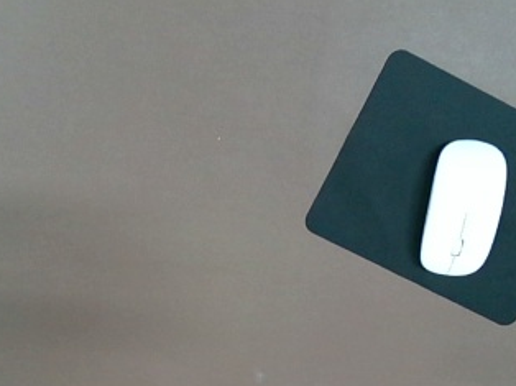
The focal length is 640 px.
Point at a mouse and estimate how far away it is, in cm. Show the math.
Pixel: (467, 194)
Edge pixels: (450, 275), (479, 140)
Span in the image = √((479 - 450)² + (275 - 140)²) = 138 px
True span ≈ 11.2 cm
Distance = focal length × true span / span in the image = 640 × 11.2 / 138 = 51.9 cm
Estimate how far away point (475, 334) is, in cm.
56.1
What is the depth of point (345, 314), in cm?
56.1
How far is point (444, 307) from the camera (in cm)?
55.6
